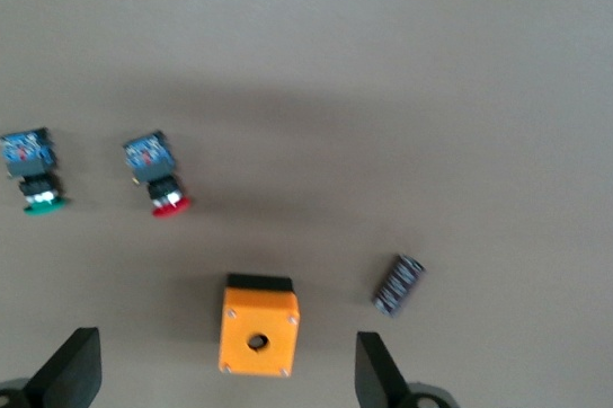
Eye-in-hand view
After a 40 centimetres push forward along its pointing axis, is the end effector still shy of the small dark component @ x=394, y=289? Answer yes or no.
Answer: No.
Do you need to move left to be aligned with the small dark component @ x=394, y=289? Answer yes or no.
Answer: No.
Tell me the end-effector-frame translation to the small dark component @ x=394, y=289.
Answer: Right by 15.5 centimetres, down by 8.6 centimetres, forward by 28.5 centimetres.
